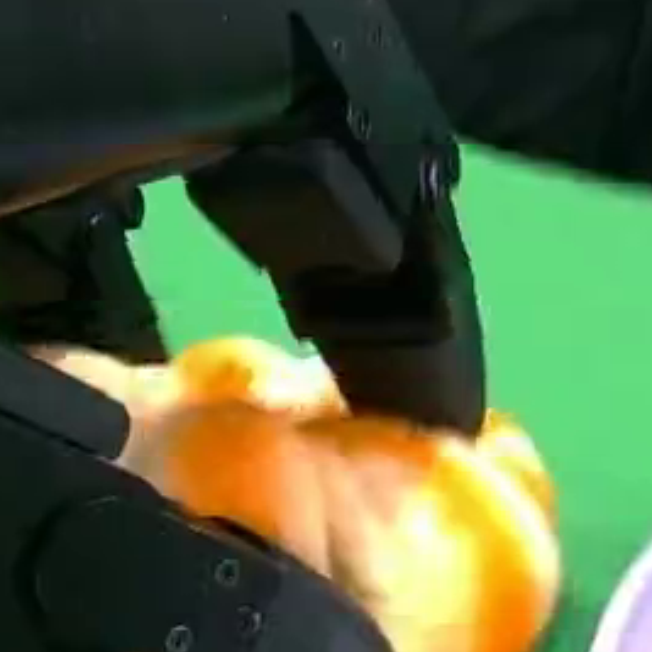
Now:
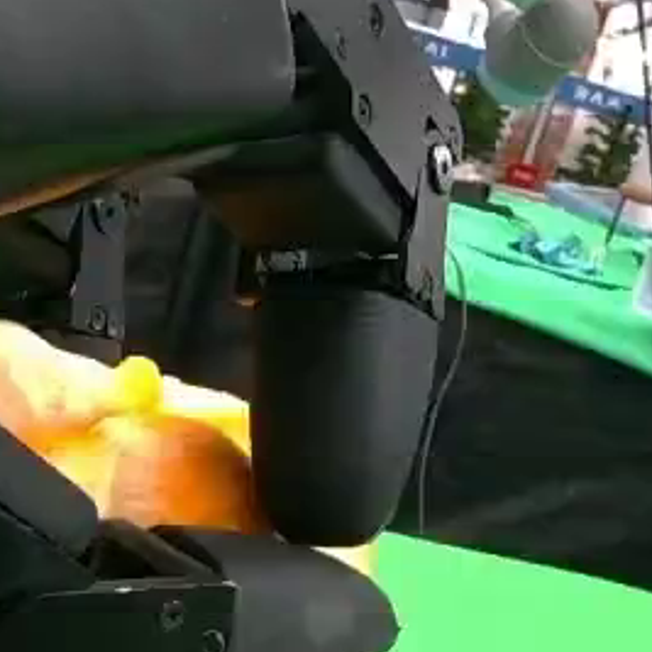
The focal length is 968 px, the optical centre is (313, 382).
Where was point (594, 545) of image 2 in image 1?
out of view
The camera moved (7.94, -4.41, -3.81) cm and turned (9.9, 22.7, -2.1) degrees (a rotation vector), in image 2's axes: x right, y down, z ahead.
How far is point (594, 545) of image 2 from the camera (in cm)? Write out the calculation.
Same point in image 1: out of view, so can't triangulate
Depth by eye ≈ 87.7 cm
